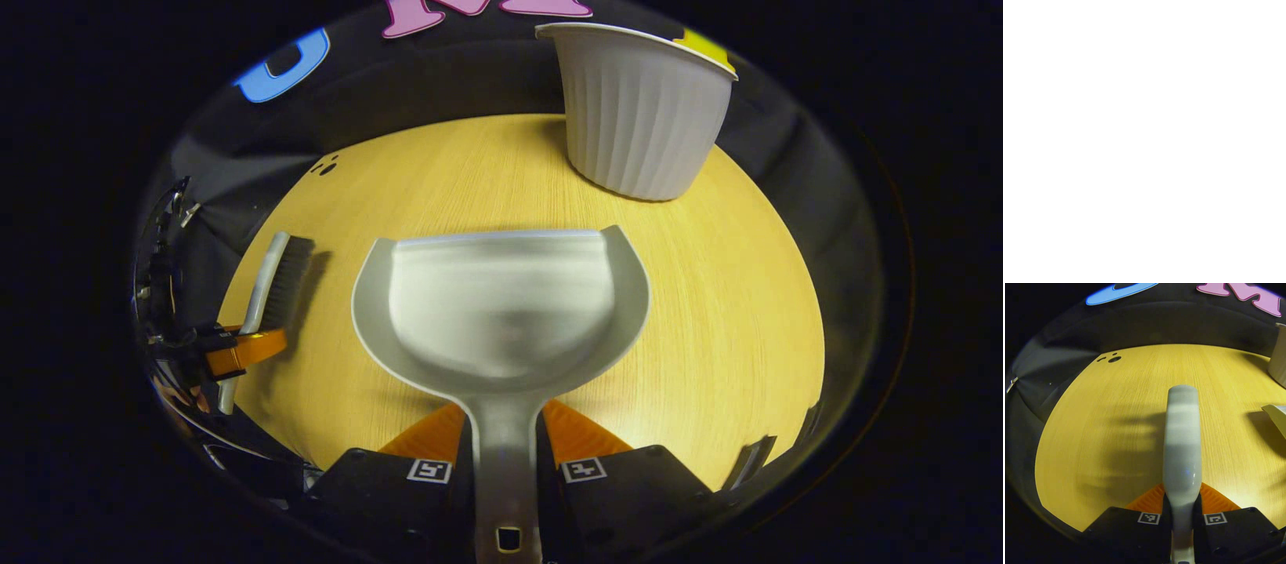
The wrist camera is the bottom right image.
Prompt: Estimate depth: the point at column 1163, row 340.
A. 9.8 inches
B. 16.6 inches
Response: B. 16.6 inches

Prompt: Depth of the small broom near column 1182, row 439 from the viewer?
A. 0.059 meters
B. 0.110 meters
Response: B. 0.110 meters

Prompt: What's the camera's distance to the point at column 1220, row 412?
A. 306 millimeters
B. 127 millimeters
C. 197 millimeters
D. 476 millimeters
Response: C. 197 millimeters

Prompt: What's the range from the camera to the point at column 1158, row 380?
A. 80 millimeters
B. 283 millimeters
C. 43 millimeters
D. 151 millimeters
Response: B. 283 millimeters

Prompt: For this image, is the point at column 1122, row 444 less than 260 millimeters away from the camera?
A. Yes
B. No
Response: A. Yes

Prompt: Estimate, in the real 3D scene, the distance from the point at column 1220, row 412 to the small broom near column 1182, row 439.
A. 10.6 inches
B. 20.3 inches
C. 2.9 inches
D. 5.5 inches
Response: D. 5.5 inches

